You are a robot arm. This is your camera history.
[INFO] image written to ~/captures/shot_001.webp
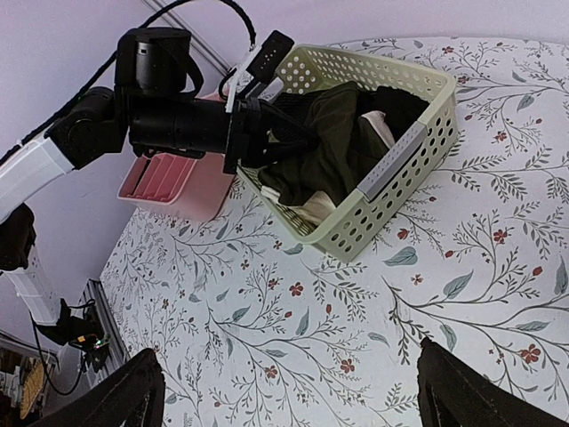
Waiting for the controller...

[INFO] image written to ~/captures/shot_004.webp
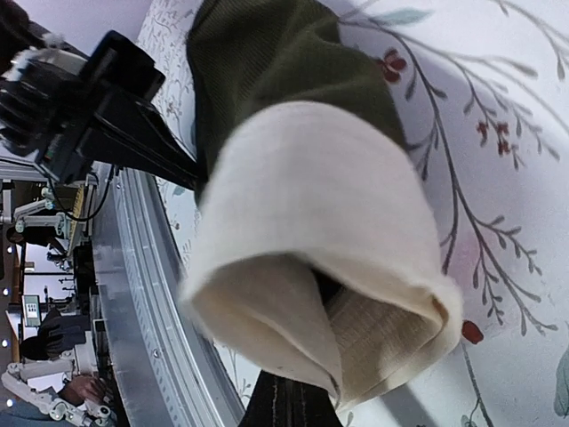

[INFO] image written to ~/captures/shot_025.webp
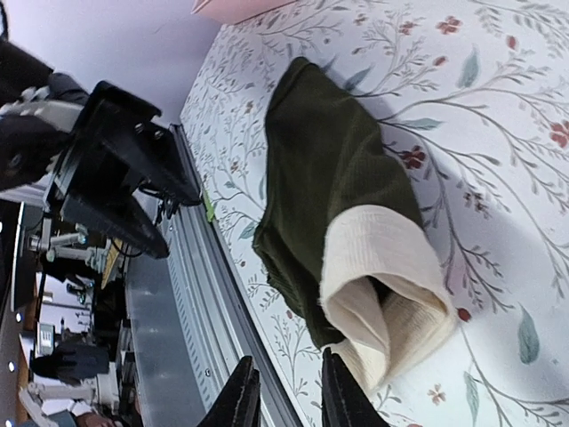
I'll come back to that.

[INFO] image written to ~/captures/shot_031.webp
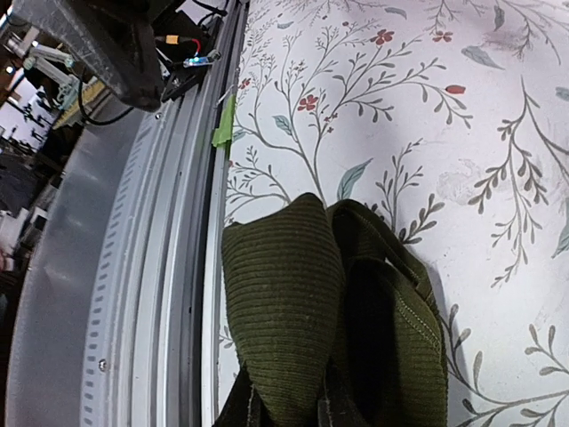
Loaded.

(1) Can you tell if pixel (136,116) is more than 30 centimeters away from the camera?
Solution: yes
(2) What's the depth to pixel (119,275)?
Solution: 22.5 centimeters
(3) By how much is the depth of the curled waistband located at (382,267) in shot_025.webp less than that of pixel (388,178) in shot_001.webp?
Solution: 13.6 centimeters
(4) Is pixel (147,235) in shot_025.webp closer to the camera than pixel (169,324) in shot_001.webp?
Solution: yes
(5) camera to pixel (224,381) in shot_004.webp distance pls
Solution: 20.3 centimeters
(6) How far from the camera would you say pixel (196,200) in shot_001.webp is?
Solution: 44.4 centimeters
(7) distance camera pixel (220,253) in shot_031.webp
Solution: 20.6 centimeters
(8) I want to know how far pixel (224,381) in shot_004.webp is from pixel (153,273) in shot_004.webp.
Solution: 13.9 centimeters
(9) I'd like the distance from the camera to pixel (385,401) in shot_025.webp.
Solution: 14.5 centimeters
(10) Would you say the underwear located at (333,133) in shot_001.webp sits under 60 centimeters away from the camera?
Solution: yes
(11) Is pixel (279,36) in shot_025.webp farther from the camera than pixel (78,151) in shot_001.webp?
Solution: yes
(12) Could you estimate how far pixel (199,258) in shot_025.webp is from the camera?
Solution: 39.6 centimeters
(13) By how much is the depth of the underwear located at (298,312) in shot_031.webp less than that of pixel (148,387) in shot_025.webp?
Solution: 46.1 centimeters
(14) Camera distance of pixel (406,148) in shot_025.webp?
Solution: 17.1 centimeters
